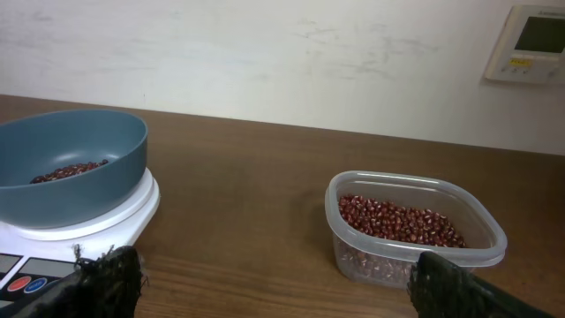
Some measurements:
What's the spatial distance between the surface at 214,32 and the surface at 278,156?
273 millimeters.
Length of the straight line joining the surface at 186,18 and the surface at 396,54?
404 millimeters.
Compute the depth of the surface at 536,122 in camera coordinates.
569 millimeters.
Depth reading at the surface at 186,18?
542 millimeters.
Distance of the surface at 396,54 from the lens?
536 millimeters.
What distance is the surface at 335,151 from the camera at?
536 millimeters.
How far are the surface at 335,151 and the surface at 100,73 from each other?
525 millimeters.
